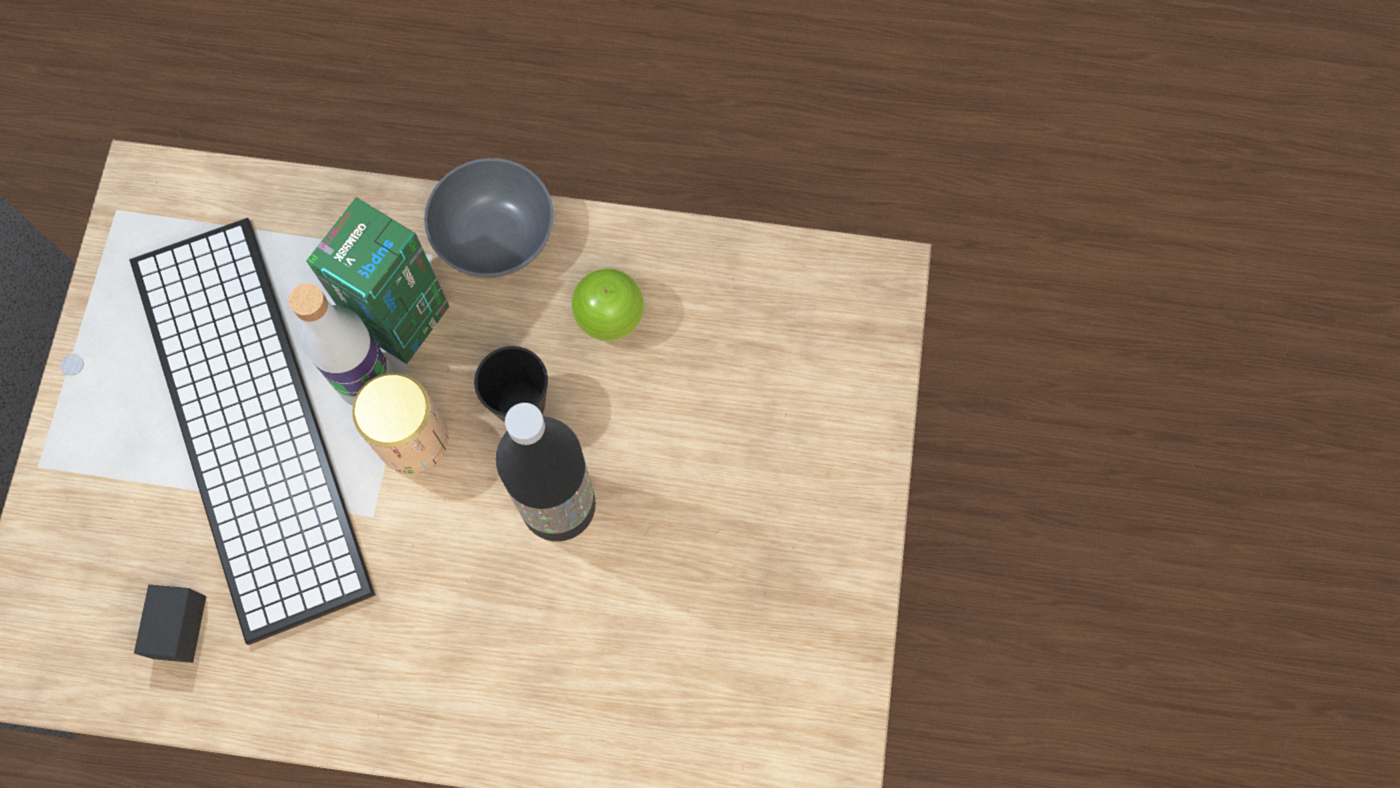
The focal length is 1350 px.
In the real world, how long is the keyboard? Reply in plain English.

I'd say 0.43m.

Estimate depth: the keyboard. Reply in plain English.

Around 1.37m.

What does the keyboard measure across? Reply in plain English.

Probably around 0.13m.

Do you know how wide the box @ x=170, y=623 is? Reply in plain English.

I'd say 0.05m.

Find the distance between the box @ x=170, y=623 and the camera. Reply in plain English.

About 1.28m from the camera.

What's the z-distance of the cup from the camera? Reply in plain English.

1.39m or so.

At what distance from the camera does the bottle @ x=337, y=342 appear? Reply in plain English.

Close to 1.24m.

